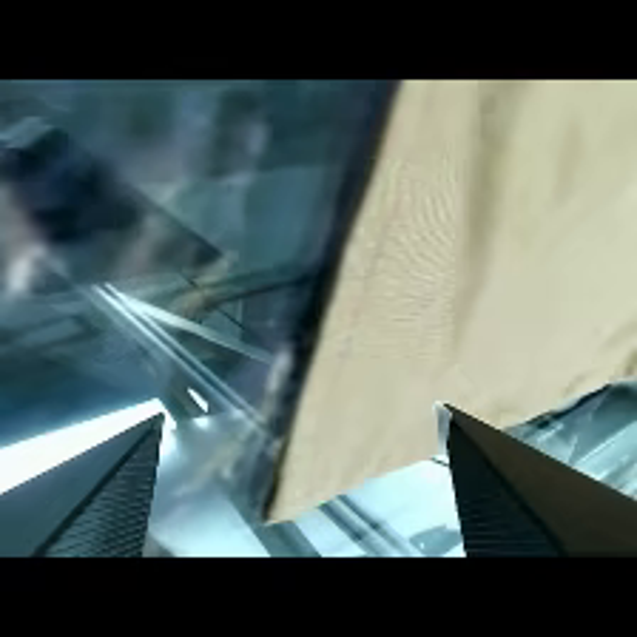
Between the spot at (189, 354) and the spot at (271, 405), the object deeper in the scene is the spot at (271, 405).
Given the spot at (334, 291) and the spot at (607, 149), the farther one from the lens is the spot at (607, 149).
Going straight from the spot at (189, 354) to the spot at (334, 291) covers 5.5 cm.
From where the picture was taken, the spot at (393, 206) is about 22.6 cm away.
The distance between the camera and the spot at (436, 499) comes out to 36.3 cm.
